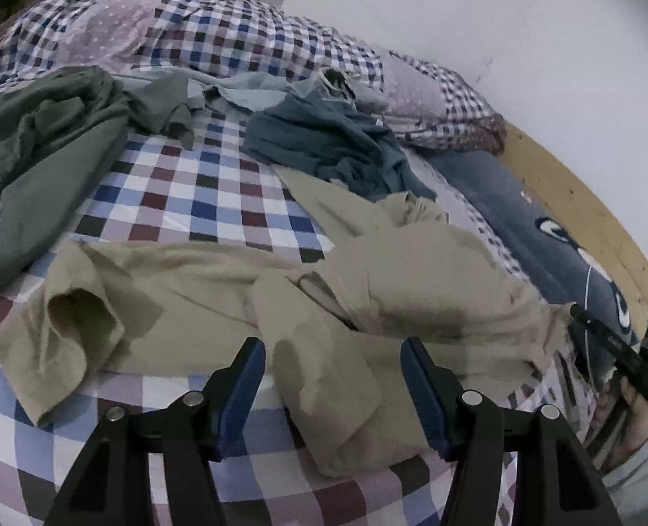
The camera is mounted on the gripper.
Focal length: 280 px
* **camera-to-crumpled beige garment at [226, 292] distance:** 0.18 m
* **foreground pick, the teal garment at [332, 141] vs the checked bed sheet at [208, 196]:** the checked bed sheet
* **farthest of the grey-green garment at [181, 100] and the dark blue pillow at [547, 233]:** the dark blue pillow
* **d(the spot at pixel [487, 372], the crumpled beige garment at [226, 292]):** 0.24 m
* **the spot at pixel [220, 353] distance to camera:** 0.14 m
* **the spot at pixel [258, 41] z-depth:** 0.49 m
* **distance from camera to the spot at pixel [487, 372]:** 0.22 m
